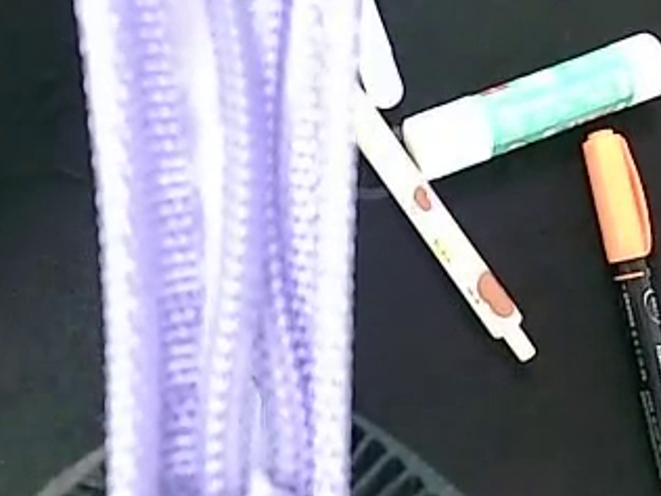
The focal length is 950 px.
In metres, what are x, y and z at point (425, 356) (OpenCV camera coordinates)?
(0.029, 0.033, 0.285)

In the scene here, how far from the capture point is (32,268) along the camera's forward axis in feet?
0.90

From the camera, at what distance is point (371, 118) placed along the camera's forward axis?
0.941 feet

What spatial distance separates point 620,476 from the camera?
0.29 metres

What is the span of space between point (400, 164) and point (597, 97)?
0.202 ft

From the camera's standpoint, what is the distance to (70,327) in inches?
10.75

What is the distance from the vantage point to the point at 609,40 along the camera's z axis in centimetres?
30.1

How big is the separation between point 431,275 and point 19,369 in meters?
0.12

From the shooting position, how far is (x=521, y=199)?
0.29 meters

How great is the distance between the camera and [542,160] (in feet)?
0.97

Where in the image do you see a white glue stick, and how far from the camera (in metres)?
(542, 105), 0.282 metres

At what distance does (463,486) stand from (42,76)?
0.571 ft

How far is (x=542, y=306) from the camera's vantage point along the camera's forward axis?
291 millimetres

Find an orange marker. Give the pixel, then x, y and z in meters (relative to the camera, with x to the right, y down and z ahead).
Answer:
(651, 358), at (0.097, 0.034, 0.290)

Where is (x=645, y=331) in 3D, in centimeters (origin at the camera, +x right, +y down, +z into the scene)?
(9.6, 2.6, 29.1)

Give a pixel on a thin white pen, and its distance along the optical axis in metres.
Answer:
(446, 229), 0.285 metres
